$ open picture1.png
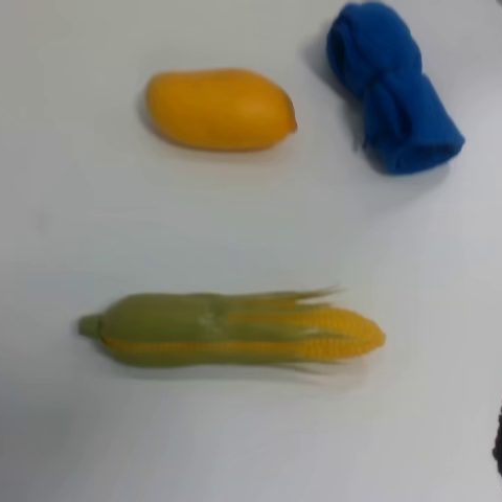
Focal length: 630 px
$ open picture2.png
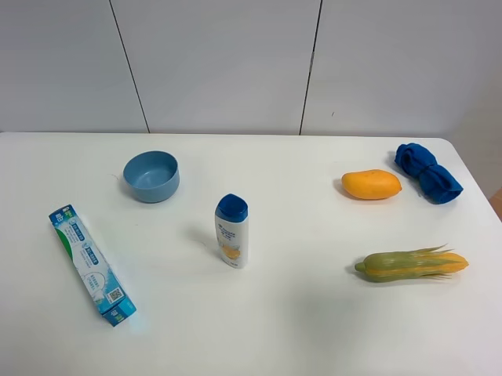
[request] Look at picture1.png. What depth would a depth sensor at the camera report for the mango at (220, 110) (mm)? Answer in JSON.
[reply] {"estimate_mm": 474}
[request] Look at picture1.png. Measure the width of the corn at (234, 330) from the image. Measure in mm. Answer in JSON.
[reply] {"estimate_mm": 45}
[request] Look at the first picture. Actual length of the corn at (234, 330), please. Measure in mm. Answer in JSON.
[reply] {"estimate_mm": 200}
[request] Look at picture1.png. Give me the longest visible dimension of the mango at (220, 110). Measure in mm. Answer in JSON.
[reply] {"estimate_mm": 115}
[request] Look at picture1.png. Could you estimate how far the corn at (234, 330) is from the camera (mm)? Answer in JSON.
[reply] {"estimate_mm": 408}
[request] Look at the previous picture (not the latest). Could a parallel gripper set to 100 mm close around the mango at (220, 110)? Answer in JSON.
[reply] {"estimate": true}
